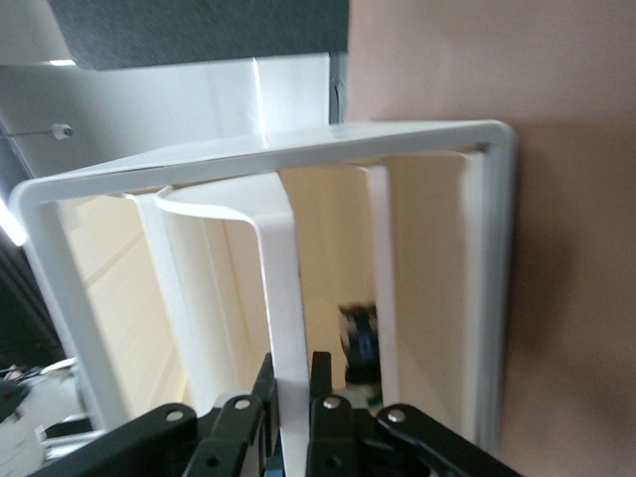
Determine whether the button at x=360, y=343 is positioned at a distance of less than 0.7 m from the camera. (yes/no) yes
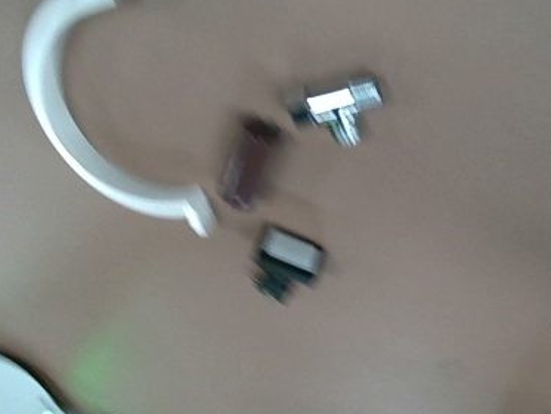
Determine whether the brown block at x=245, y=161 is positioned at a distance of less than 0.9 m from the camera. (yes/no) yes
